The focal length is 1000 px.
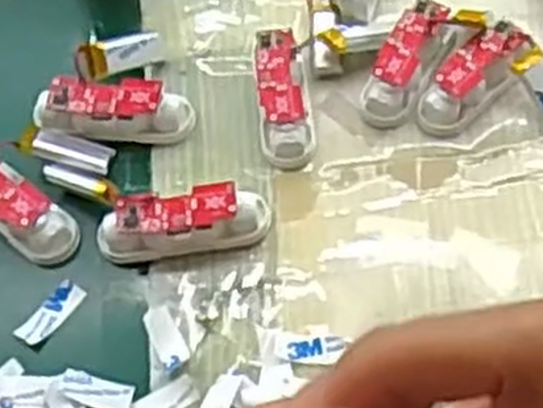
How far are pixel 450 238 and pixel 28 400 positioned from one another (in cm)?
16.2

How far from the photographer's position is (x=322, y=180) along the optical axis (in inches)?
15.59

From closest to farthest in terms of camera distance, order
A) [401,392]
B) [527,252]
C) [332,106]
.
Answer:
[401,392], [527,252], [332,106]

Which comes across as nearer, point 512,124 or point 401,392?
point 401,392

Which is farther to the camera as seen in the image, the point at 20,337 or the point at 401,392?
the point at 20,337

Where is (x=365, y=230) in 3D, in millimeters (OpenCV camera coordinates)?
(37, 10, 384)

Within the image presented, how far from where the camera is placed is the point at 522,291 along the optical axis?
0.36 meters

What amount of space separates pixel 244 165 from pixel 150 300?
65mm

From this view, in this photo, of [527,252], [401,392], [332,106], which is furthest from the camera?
[332,106]

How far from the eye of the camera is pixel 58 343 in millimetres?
376

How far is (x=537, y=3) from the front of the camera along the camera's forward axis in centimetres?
42.5

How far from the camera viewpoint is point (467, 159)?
395 mm

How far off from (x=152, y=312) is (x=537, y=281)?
0.14 m

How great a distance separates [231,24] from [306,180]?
0.276 ft

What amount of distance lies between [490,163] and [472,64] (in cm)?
4.0

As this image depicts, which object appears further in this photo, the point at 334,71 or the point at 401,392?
the point at 334,71

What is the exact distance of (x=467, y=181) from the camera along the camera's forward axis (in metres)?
0.39

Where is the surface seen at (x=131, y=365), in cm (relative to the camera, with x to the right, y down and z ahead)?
(-4.9, 5.7, 36.9)

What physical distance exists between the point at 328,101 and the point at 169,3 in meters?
0.09

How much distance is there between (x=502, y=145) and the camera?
0.40 m

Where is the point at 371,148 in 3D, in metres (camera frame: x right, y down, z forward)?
(0.040, -0.022, 0.401)

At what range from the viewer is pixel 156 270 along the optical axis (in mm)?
386

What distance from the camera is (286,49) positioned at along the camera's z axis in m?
0.40
